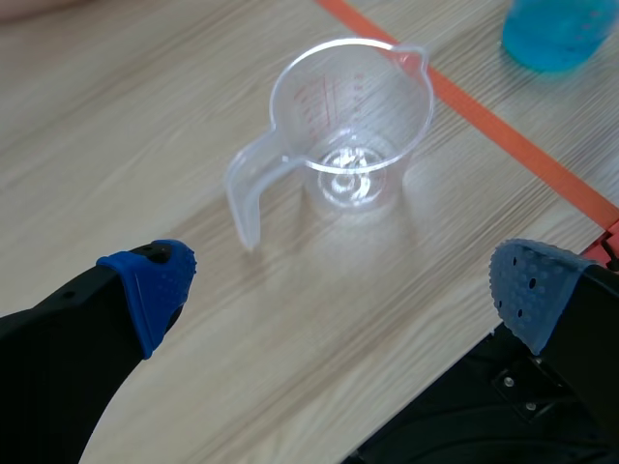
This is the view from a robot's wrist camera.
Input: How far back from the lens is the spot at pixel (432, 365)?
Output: The spot at pixel (432, 365) is at a depth of 23.7cm.
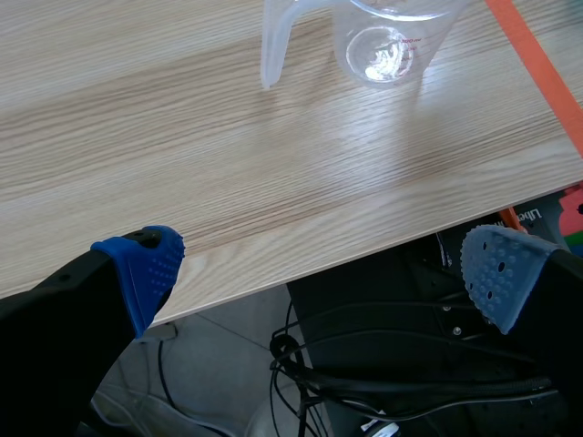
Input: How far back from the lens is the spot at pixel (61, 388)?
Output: The spot at pixel (61, 388) is at a depth of 6.9cm.
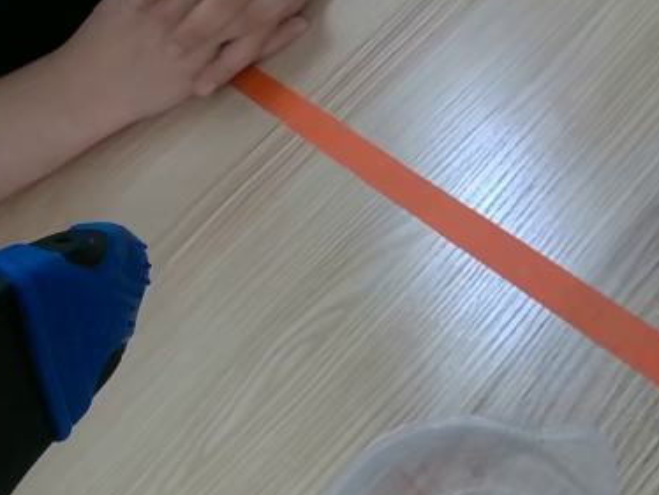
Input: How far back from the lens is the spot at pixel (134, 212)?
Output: The spot at pixel (134, 212) is at a depth of 40.9cm.
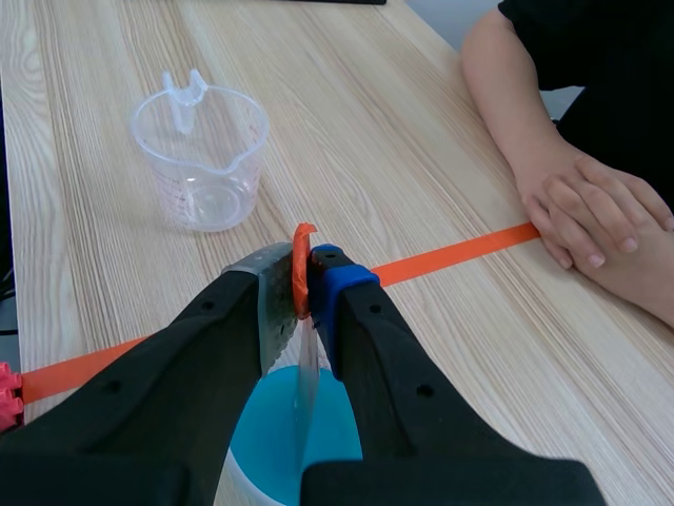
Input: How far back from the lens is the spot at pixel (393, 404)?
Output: The spot at pixel (393, 404) is at a depth of 6.4cm.
